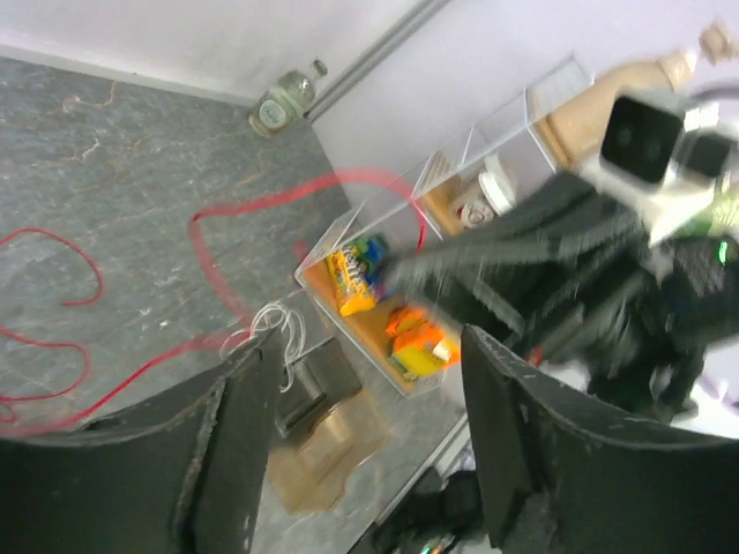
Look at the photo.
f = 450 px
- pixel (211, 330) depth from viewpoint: 22 inches.
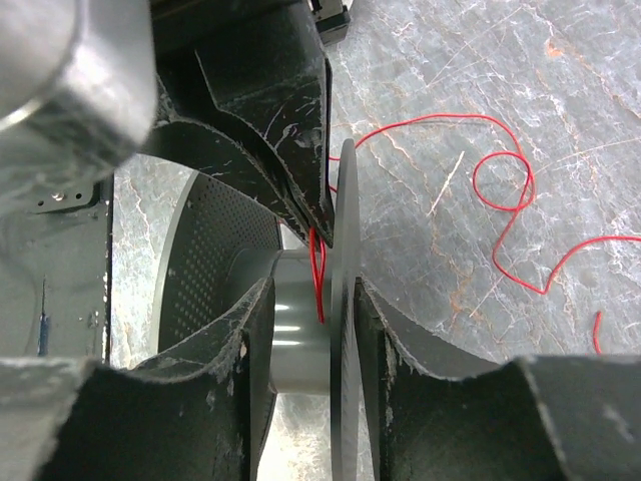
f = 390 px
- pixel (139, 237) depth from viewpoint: 14 inches.
